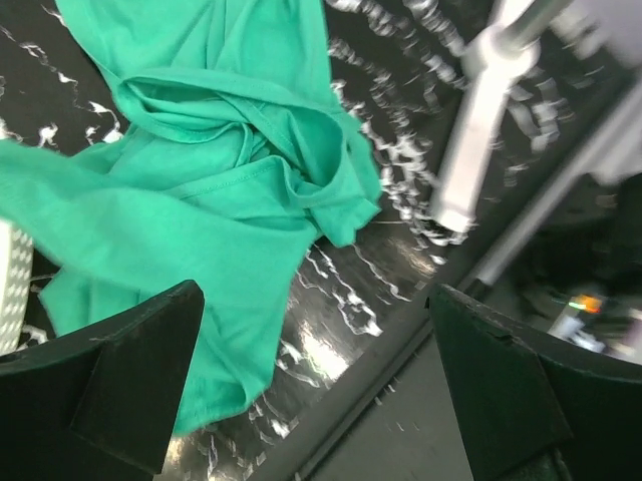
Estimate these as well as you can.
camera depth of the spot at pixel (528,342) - 9 cm
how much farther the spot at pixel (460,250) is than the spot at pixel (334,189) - 11 cm
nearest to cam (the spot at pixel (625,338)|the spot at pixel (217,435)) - the spot at pixel (217,435)
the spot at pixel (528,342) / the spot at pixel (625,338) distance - 37 cm
